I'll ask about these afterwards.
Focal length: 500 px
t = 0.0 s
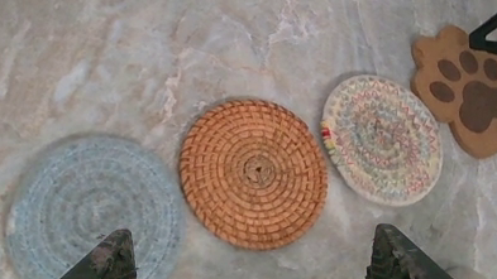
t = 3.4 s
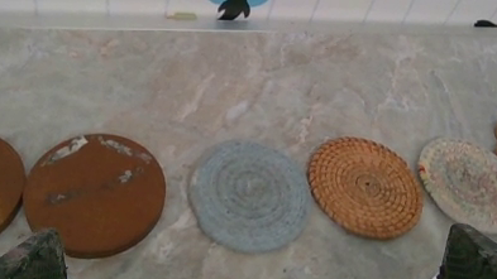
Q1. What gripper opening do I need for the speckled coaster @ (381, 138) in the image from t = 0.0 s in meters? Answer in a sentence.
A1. The breadth of the speckled coaster @ (381, 138) in the image from t = 0.0 s is about 0.106 m.

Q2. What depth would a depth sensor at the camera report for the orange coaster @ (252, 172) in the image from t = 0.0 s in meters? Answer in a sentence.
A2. The orange coaster @ (252, 172) in the image from t = 0.0 s lies at roughly 0.345 m from the camera.

